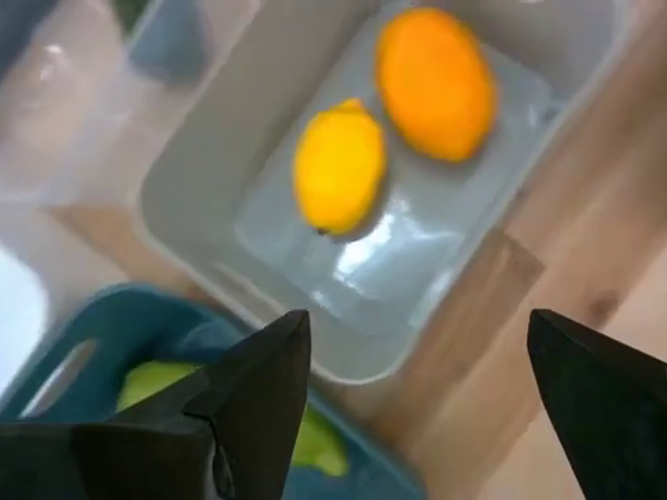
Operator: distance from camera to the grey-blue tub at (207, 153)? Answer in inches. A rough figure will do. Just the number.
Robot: 9
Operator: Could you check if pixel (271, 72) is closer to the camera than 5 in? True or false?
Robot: false
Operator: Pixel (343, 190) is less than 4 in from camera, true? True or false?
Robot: false
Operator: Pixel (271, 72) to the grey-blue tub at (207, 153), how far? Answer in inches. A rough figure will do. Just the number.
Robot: 2
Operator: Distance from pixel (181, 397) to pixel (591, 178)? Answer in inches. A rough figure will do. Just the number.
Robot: 10
